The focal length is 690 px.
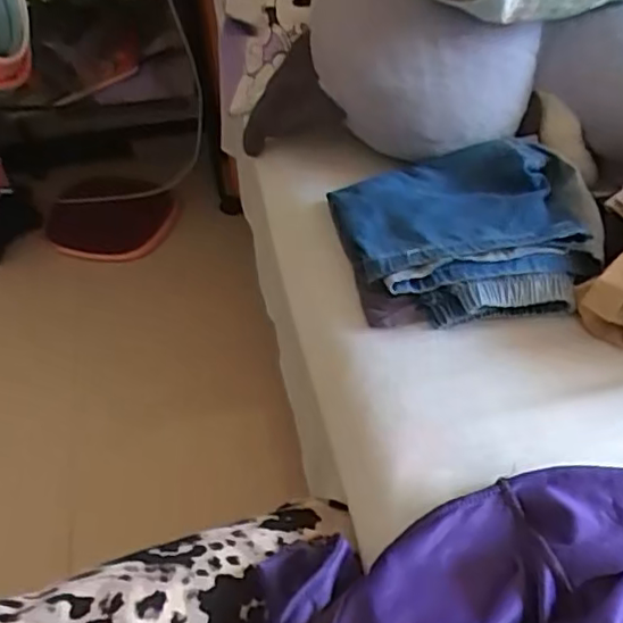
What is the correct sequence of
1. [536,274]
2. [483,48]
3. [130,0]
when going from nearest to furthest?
1. [536,274]
2. [483,48]
3. [130,0]

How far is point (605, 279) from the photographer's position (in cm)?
55.8

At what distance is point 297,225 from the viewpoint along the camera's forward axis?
29.73 inches

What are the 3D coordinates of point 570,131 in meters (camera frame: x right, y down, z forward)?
(0.254, -0.177, 0.680)

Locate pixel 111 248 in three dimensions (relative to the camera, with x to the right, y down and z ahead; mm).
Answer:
(-441, -139, 1536)

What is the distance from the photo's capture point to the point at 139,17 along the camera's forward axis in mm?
1195

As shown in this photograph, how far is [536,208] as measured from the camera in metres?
0.606

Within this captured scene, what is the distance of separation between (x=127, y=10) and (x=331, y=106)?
2.106ft

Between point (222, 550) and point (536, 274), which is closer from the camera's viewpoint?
point (222, 550)

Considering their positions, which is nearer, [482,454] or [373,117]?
[482,454]

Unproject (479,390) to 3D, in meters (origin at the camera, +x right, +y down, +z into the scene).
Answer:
(0.131, 0.062, 0.541)

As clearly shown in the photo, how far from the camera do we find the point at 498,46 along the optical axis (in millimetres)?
652

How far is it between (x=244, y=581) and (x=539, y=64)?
0.554m

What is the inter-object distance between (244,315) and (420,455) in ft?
3.753

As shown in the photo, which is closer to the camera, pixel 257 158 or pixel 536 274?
pixel 536 274

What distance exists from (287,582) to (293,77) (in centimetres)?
53.1

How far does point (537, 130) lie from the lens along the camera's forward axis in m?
0.704

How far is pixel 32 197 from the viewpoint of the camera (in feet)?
5.169

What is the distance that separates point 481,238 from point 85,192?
1171 millimetres

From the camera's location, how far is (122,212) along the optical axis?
4.930ft

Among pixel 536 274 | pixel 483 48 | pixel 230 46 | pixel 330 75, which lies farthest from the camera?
pixel 230 46

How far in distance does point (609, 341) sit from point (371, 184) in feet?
0.852

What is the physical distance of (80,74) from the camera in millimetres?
1279
